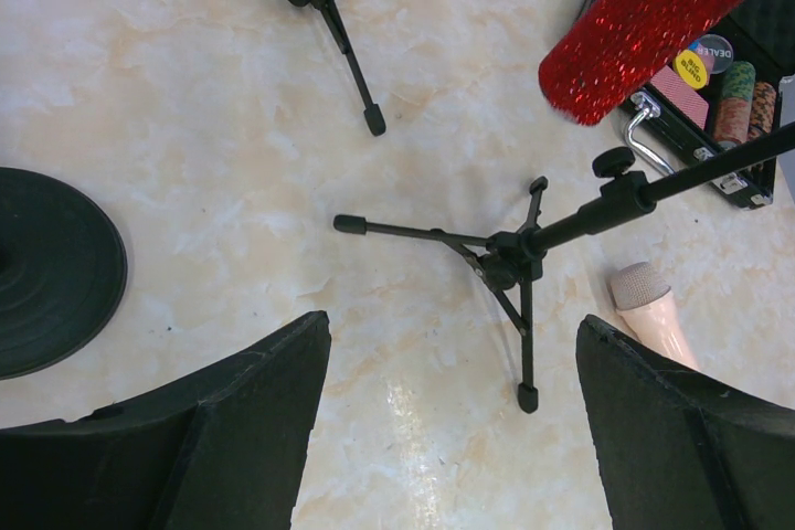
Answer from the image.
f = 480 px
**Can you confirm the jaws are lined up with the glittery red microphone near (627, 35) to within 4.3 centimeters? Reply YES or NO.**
NO

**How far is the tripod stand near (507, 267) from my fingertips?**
16.7 centimeters

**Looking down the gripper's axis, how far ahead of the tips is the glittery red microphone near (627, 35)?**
10.3 centimeters

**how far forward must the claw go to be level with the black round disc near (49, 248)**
8.1 centimeters

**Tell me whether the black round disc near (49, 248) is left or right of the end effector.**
left

